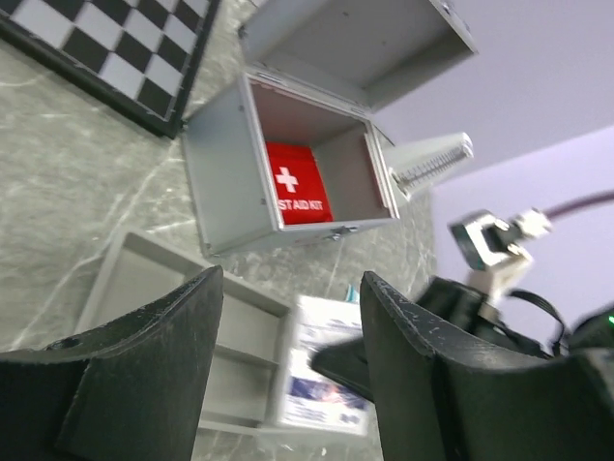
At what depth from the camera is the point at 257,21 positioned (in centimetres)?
34.4

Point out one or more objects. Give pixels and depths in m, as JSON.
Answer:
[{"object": "white cross", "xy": [293, 181], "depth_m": 0.510}]

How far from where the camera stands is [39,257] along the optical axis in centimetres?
29.4

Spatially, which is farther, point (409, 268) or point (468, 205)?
point (468, 205)

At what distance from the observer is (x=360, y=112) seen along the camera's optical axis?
52.8 centimetres

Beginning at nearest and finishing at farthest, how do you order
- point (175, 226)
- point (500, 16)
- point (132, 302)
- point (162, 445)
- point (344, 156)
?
point (162, 445) < point (132, 302) < point (175, 226) < point (344, 156) < point (500, 16)

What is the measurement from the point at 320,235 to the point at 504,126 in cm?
61.7

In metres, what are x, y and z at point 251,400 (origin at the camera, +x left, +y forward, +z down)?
(0.060, 0.411, 0.186)

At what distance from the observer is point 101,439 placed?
0.217ft

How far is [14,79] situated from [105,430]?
1.192 ft

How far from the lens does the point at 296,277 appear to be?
520 mm

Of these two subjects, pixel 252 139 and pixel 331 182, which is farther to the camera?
pixel 331 182

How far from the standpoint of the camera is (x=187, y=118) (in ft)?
1.379

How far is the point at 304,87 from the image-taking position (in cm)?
43.0

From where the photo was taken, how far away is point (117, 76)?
0.366 metres

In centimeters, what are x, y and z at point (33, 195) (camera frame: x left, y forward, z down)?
(22.2, 30.3, -2.9)

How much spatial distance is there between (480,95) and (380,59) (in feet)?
1.311

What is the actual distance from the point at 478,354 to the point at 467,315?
199 mm
